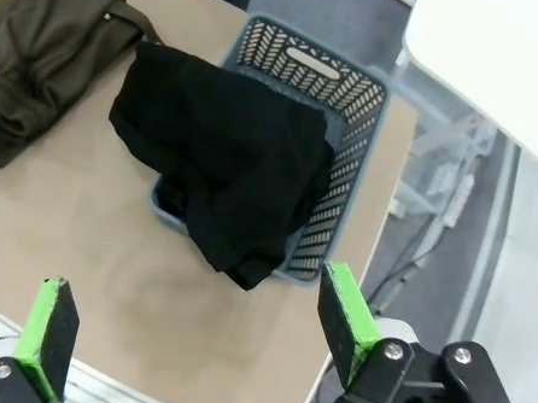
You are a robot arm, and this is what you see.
What distance is the drawstring from the camera at, in inches? Number only. Answer: 24
How wide must the gripper open to fit around the black garment, in inches? Number only. Answer: 7
Camera-to-black garment range, in inches? Number only. Answer: 17
